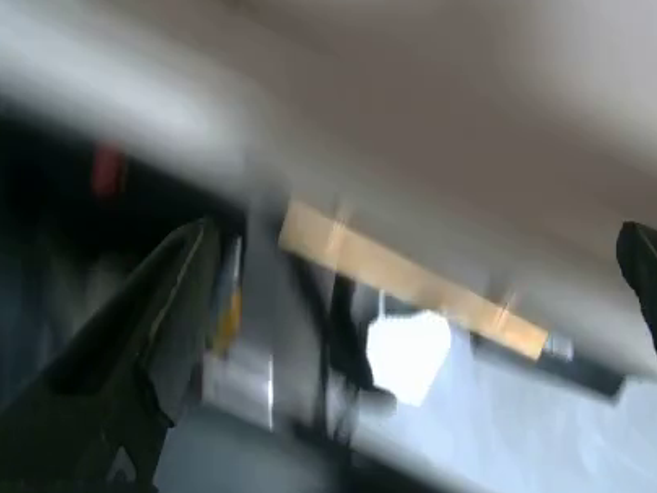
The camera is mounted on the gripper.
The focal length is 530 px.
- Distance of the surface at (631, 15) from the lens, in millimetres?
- Roughly 307 millimetres from the viewpoint.
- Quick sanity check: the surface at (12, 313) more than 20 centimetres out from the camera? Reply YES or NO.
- YES
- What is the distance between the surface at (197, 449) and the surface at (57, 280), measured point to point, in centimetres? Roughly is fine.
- The distance is about 14 centimetres.
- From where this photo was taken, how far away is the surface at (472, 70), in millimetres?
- Its depth is about 318 millimetres.
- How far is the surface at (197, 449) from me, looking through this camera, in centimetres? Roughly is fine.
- The depth is 35 centimetres.
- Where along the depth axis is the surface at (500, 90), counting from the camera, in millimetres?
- Around 320 millimetres.
